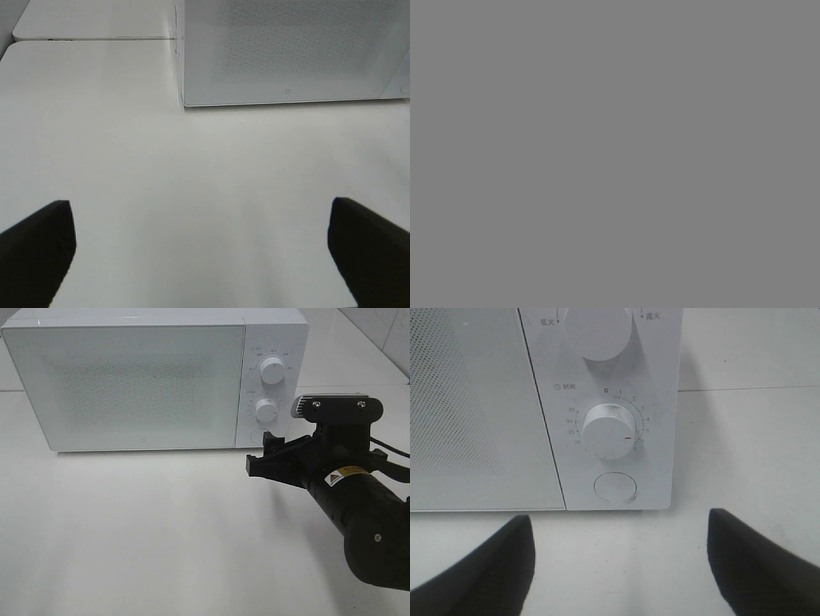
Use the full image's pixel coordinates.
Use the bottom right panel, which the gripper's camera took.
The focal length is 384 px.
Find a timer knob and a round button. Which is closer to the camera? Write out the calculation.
Timer knob: pixel (608, 431), depth: about 22.0 cm
Round button: pixel (615, 486), depth: about 27.3 cm
Depths: 22.0 < 27.3
Answer: timer knob
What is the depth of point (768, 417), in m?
0.420
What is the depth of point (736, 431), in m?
0.398
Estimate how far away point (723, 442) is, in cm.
38.4
